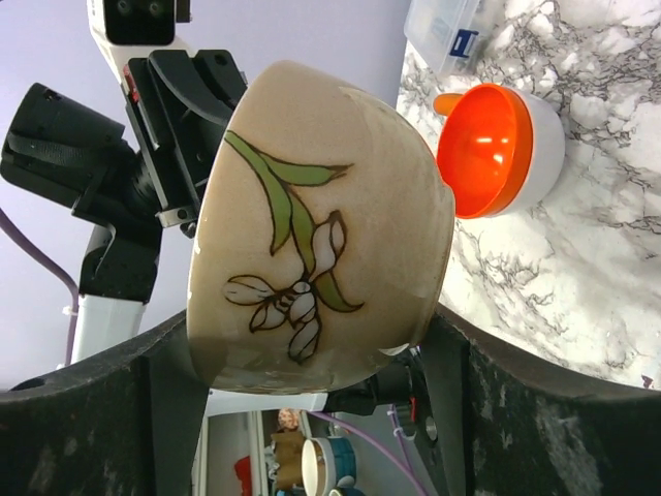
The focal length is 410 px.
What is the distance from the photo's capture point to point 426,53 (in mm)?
474

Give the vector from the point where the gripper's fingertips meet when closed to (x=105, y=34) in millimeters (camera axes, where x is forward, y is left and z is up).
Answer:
(80, 125, 143)

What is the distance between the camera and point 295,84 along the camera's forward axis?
0.107 meters

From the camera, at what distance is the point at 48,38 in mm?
555

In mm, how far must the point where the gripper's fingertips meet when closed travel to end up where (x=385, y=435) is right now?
660

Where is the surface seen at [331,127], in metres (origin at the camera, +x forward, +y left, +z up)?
(0.102, 0.001, 0.031)

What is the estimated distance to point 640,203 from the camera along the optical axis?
27.5 cm

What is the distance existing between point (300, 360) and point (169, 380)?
34mm

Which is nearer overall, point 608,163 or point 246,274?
point 246,274

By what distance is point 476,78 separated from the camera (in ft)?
1.484

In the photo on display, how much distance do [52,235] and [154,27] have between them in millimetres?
585

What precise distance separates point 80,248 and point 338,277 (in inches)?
29.42

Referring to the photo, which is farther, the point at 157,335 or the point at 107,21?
the point at 107,21

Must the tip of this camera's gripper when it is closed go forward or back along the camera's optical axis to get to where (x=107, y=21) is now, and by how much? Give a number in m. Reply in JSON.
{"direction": "forward", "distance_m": 0.076}

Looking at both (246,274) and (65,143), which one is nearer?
(246,274)

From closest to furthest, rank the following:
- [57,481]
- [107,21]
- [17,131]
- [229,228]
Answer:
[57,481], [229,228], [107,21], [17,131]

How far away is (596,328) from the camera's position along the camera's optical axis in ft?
1.016

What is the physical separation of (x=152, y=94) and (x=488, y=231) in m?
0.350

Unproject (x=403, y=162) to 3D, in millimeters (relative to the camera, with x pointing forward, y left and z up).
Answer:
(108, -19, 23)

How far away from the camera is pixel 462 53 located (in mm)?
424

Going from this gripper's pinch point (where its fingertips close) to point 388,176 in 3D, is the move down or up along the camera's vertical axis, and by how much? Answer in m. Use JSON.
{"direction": "up", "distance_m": 0.039}

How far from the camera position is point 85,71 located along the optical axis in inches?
22.95

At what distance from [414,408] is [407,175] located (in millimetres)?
569

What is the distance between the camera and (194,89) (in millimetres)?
220

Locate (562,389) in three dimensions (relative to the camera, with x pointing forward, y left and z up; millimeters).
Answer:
(63, -36, -22)

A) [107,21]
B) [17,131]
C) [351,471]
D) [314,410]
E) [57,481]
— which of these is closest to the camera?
[57,481]

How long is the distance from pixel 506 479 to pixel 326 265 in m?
0.057
